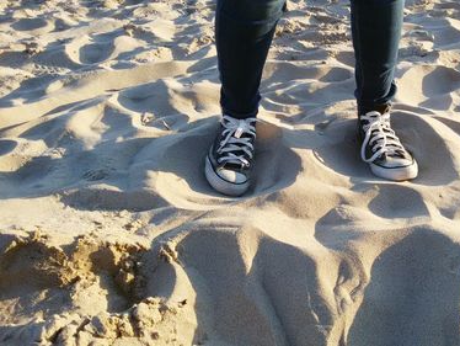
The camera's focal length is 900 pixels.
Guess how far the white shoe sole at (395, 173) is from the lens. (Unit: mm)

1884

